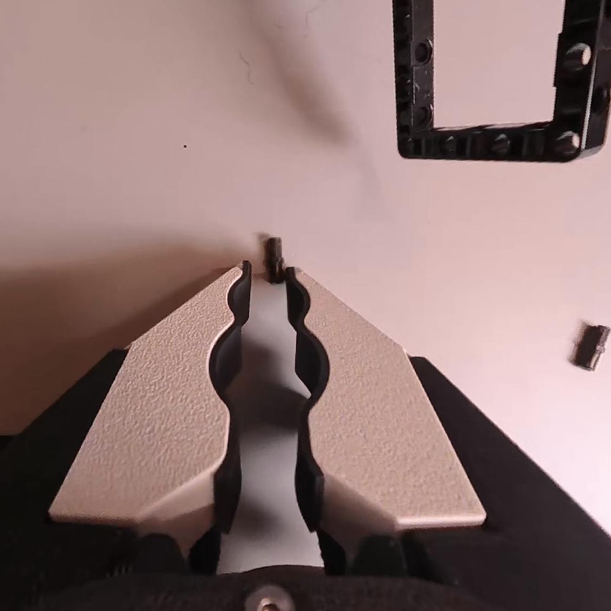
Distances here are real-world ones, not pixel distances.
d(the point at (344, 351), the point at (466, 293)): 3.2 inches
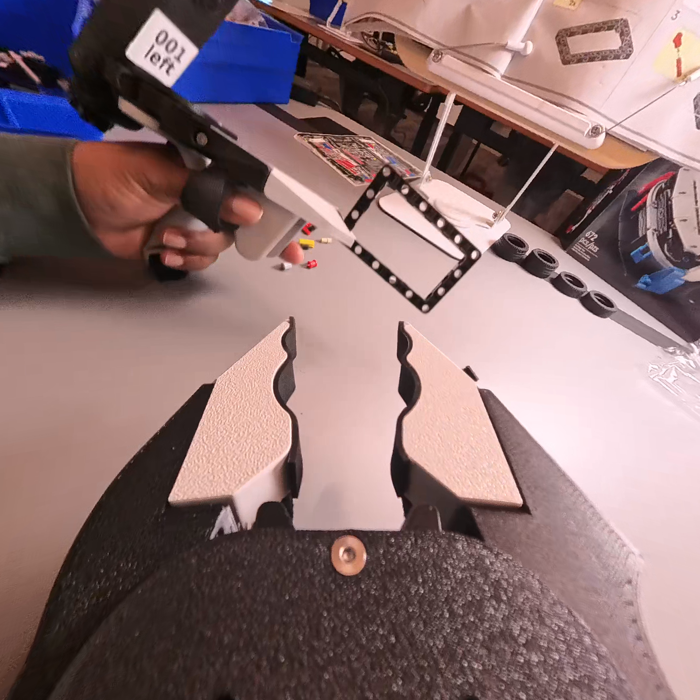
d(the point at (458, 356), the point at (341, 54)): 86.0 inches
